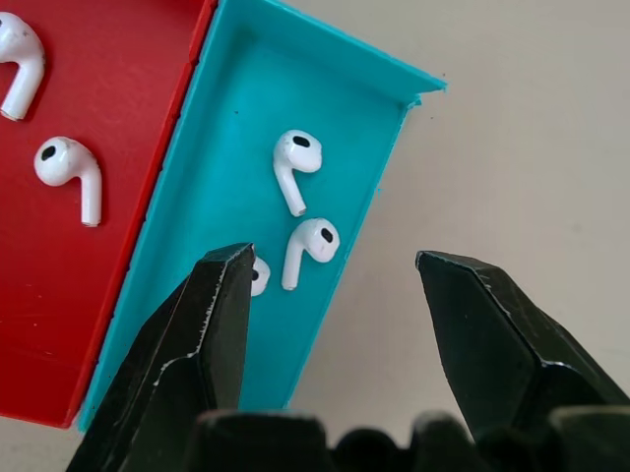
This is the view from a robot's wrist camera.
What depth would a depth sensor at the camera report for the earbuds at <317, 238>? About 14.5 cm.
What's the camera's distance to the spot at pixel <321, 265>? It's about 15.5 cm away.
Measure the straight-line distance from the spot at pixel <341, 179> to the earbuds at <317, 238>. 2.6 cm or so.
